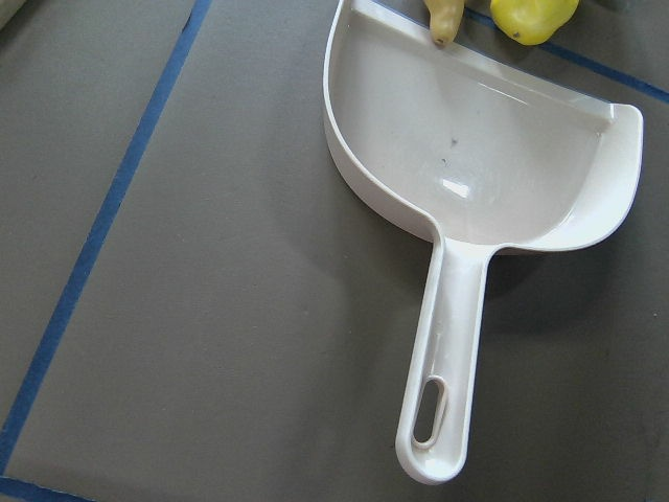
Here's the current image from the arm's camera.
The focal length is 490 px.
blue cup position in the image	not in view
